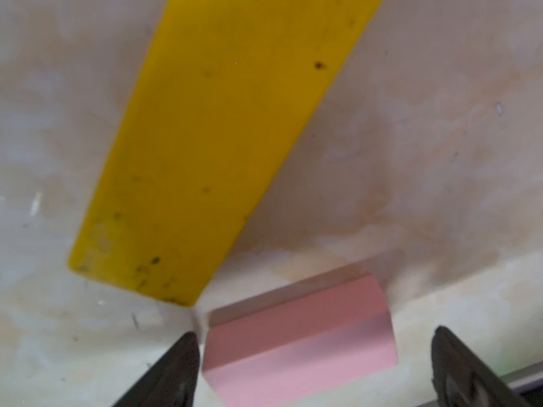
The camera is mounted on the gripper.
> Work out how far the small pink block @ (298, 353) is from the surface at (397, 247). A rough figure will do.
~5 cm
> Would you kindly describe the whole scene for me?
A long, flat yellow piece with some dark specks and a pink block are lying on a pale, mottled surface. The tips of two dark gripper fingers show at the bottom edge. Part of a thin, dark-edged object is also visible in the bottom right corner.
> Compute the depth of the small pink block @ (298, 353) in camera coordinates. A rough figure will do.
~9 cm
> How far is the surface at (503, 137) from where the picture was taken? A rough figure will do.
~8 cm
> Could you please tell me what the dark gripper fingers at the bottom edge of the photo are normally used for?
They are normally used for grasping and holding objects.
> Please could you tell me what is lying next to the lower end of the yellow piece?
A pink block is lying next to the lower end of the yellow piece.
